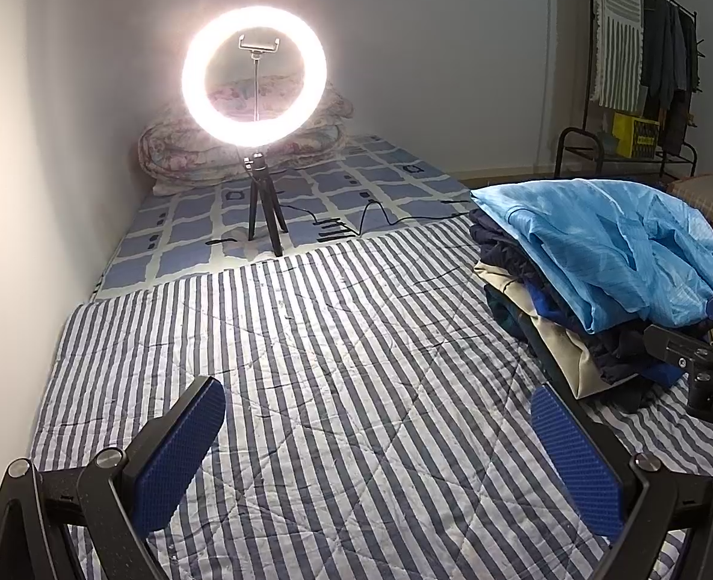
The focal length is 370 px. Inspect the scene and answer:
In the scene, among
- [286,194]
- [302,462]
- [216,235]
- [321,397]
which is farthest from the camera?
[286,194]

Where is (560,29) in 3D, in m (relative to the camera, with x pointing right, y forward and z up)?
(1.291, 1.662, 1.657)

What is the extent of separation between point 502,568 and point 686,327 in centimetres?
29.9

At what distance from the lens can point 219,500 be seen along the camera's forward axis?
314 millimetres

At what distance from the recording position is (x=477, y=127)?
191.8cm

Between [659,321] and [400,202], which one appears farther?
[400,202]

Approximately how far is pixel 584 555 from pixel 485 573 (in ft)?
0.33

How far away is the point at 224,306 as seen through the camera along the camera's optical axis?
583 mm

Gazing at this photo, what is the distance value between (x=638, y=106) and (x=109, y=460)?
2.80m

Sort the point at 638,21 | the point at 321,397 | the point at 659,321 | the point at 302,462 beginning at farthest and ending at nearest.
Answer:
the point at 638,21 → the point at 321,397 → the point at 302,462 → the point at 659,321

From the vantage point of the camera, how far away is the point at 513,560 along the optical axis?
0.809ft

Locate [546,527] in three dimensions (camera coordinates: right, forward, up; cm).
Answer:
(17.8, 26.7, -23.1)

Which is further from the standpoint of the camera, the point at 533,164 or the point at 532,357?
the point at 533,164

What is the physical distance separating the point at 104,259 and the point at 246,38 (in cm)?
61.6

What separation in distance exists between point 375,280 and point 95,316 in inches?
20.47

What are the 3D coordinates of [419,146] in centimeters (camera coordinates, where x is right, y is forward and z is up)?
(33.5, 188.5, 77.4)

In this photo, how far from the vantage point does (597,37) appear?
1.35 meters

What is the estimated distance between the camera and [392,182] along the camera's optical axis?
1084mm

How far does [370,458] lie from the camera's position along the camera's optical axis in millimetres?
356

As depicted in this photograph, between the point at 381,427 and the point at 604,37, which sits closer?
the point at 381,427

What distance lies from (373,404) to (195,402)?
33.8 centimetres

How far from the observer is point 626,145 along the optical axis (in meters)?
1.75

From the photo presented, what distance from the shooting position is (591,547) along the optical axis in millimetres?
234
